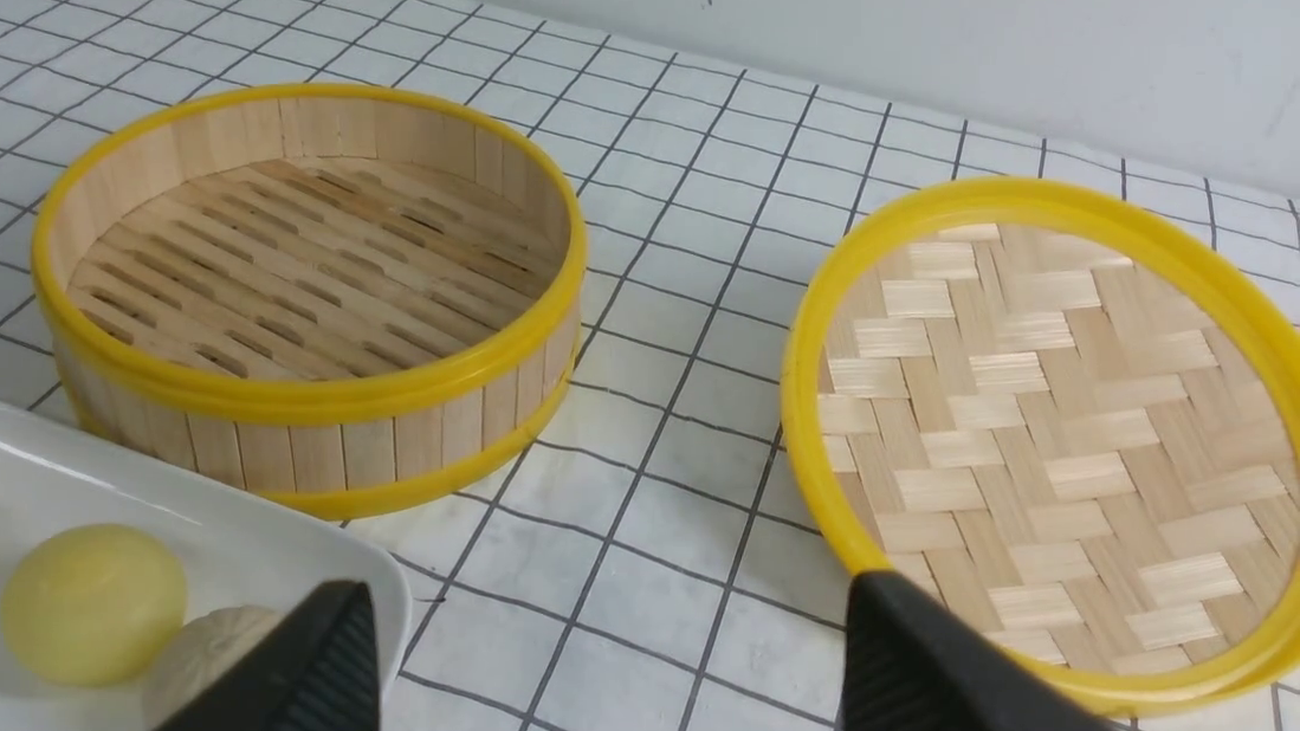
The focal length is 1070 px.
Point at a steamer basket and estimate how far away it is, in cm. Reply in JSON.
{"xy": [309, 241], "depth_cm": 50.0}
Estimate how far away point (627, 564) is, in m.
0.41
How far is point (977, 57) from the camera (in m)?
0.66
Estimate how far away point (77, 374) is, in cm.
40.5
